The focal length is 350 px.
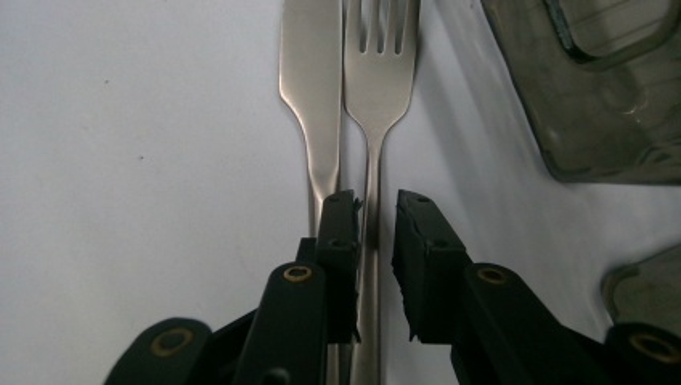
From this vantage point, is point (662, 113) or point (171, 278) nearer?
point (662, 113)

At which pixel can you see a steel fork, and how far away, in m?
[378,72], 0.114 m

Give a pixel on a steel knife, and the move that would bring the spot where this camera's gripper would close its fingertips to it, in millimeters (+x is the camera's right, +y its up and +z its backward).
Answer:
(309, 72), offset (-19, 46, -1)

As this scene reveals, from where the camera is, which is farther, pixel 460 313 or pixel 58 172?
pixel 58 172

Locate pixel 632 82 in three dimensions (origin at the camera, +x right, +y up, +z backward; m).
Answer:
(0.062, 0.023, -0.074)

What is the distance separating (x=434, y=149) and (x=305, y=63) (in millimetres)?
51

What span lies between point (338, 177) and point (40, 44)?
4.32 inches

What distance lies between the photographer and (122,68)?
0.383 ft

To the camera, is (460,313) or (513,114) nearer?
(460,313)

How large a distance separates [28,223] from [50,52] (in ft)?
0.194

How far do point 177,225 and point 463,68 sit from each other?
110 mm

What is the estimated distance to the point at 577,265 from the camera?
0.387 feet

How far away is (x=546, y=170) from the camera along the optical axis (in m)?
0.117

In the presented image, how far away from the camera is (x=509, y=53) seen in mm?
110

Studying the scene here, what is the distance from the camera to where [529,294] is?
6.2 cm

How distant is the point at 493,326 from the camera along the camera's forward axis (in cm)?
5.5

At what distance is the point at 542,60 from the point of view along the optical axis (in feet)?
0.318

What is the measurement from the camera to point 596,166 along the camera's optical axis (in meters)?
0.094

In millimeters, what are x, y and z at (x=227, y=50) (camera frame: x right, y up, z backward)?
(-38, 48, -116)
